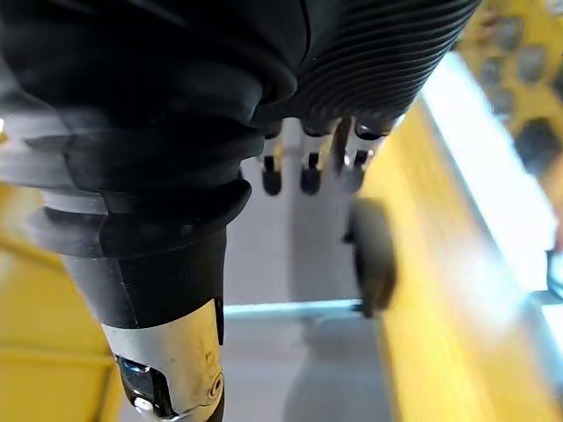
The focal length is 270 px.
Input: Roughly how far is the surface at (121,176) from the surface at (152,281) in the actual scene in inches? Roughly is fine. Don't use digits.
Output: one inch
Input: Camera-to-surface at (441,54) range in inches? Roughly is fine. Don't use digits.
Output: three inches
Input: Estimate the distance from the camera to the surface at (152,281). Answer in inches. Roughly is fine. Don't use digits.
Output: three inches
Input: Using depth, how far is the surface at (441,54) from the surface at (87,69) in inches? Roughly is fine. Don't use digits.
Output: four inches
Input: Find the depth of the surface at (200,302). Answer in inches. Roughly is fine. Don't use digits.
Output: three inches
